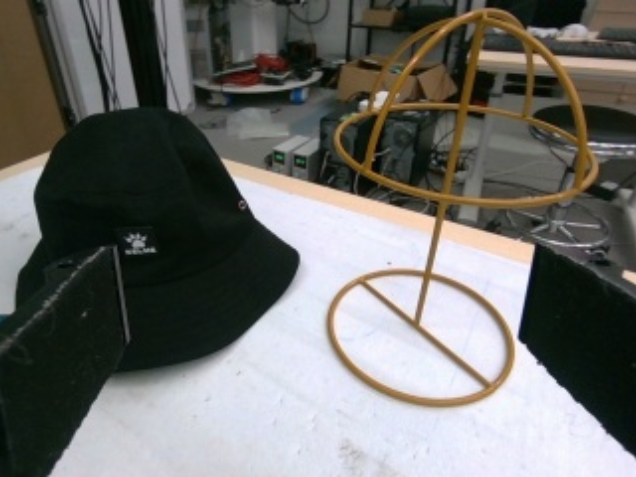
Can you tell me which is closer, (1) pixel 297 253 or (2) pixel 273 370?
(2) pixel 273 370

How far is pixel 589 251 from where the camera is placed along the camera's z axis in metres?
1.424

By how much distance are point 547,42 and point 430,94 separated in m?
1.141

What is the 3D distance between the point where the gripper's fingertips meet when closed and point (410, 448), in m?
0.243

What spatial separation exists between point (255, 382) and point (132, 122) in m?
0.238

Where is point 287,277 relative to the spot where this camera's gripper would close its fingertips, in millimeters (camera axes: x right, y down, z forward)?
(-29, 32, 314)

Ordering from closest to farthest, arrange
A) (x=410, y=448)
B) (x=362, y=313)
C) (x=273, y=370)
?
(x=410, y=448), (x=273, y=370), (x=362, y=313)

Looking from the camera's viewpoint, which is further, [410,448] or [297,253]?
[297,253]

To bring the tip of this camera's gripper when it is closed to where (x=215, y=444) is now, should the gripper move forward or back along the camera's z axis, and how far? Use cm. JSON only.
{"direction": "forward", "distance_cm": 18.1}

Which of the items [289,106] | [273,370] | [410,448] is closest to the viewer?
[410,448]

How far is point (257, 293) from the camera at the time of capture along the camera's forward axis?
39.5 cm

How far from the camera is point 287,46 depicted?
10.786 feet

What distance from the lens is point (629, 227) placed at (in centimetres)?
163.7

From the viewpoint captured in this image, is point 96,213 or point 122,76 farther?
point 122,76

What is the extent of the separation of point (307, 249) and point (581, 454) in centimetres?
29.4

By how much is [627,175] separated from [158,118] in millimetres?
2179

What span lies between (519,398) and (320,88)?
3.148m

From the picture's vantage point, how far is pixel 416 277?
1.490ft

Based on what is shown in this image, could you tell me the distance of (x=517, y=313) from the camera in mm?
416

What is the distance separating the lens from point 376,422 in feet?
1.038

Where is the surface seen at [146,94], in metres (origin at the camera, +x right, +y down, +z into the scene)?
(-0.613, -0.514, 1.484)

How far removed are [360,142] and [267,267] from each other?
1389 mm

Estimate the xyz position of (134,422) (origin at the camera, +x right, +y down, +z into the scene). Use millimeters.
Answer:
(-134, 135, 303)

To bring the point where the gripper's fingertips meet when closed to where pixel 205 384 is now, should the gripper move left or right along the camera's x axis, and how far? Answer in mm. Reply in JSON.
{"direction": "left", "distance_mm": 86}

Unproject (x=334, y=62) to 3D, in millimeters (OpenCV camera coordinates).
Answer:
(117, -1290, 3186)

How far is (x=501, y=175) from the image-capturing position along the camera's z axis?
2099 millimetres

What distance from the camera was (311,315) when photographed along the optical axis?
0.405 metres
